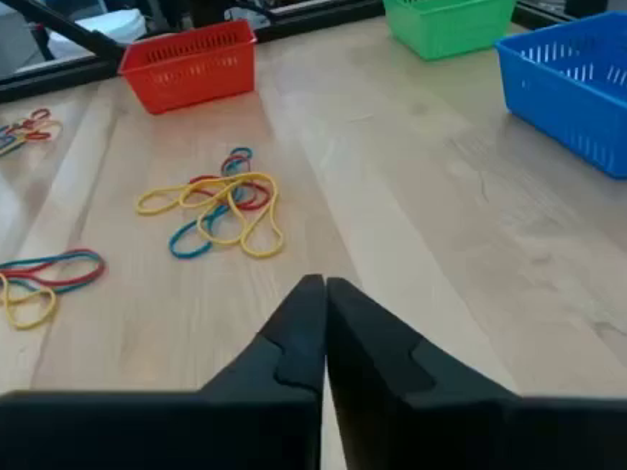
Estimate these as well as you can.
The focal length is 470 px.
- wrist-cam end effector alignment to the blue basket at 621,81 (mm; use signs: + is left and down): -267, -24
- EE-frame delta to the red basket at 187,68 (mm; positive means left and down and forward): +115, -26, +421
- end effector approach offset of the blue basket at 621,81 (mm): 299
